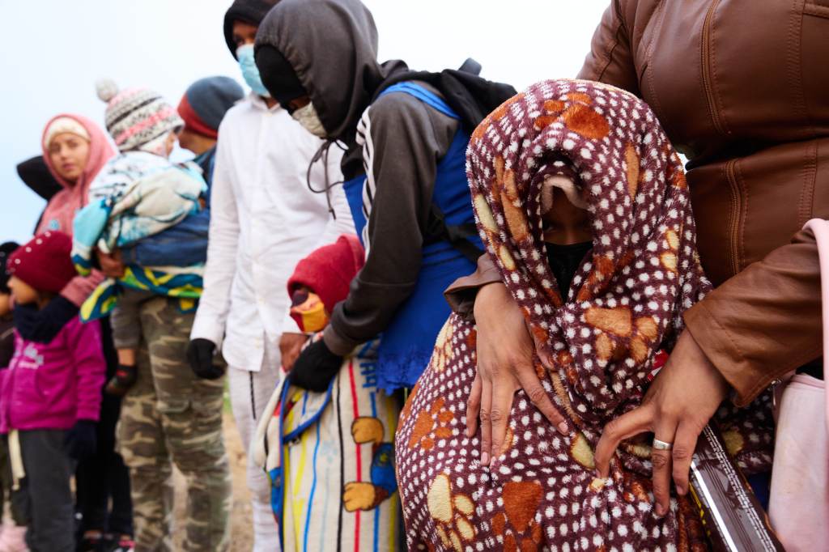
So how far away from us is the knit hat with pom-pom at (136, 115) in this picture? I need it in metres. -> 3.48
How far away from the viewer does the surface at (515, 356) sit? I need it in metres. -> 1.64
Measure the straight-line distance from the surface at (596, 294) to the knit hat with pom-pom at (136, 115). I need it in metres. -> 2.29
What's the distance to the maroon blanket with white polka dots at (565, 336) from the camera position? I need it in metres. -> 1.56
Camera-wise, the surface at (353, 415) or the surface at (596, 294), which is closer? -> surface at (596, 294)
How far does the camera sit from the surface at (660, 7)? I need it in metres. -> 1.67
